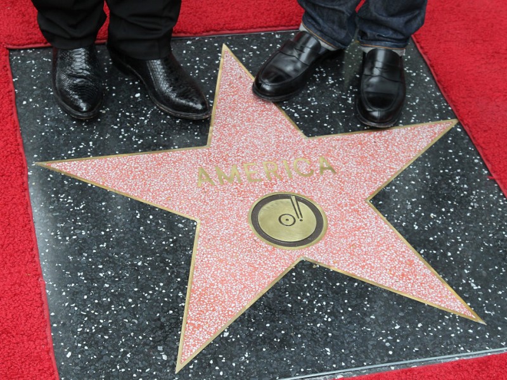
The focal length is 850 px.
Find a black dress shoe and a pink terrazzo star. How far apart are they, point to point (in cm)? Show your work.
Black dress shoe: at (166, 84), depth ≈ 168.0 cm
Pink terrazzo star: at (260, 173), depth ≈ 162.0 cm
Offset across the image ≈ 25.6 cm
Depth offset = 168.0 - 162.0 = 6.0 cm
Total distance = sqrt(offset across the image^2 + depth offset^2) = sqrt(25.6^2 + 6.0^2) = 26.3 cm
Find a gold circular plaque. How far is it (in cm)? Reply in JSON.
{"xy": [288, 220], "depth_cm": 154.8}
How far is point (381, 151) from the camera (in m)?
1.680
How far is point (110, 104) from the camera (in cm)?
171.5
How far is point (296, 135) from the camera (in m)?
1.694
